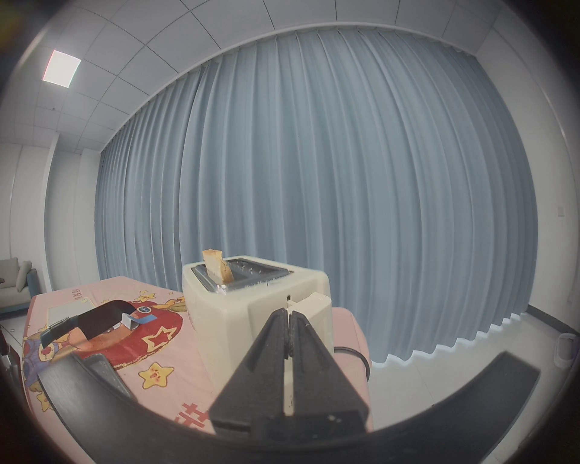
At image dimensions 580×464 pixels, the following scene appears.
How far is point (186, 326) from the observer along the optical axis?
28.6 centimetres

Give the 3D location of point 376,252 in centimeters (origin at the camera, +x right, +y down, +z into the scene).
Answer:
(48.5, 12.0, 80.7)

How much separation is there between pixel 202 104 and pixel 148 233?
4.279 feet

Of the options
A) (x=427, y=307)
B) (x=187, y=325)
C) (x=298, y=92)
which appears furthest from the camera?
(x=298, y=92)

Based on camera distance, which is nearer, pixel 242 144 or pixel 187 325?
pixel 187 325

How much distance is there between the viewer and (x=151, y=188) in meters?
1.171

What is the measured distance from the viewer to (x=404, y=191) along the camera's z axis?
0.752 metres

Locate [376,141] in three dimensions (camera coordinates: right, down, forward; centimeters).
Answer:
(50.4, -52.4, 76.8)

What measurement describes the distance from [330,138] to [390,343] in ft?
4.407

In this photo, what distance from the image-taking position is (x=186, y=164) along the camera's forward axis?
104.0 centimetres

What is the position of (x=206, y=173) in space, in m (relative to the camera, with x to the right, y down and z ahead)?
(-0.608, -0.423, 1.017)

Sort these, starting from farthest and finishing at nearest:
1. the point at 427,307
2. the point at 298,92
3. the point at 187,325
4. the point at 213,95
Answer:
the point at 213,95, the point at 298,92, the point at 427,307, the point at 187,325

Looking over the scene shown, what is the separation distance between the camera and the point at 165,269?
1115 mm

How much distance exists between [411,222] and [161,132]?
227.0cm

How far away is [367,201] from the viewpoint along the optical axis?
81.4cm

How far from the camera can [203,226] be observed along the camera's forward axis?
3.328 feet

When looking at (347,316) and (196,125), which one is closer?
(347,316)

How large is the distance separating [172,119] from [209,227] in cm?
124.2

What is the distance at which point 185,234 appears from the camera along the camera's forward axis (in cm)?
103.1

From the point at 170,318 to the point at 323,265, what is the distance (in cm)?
73.1

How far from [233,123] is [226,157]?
0.293 meters

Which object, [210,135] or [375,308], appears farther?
[210,135]

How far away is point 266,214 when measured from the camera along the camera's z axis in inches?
36.66
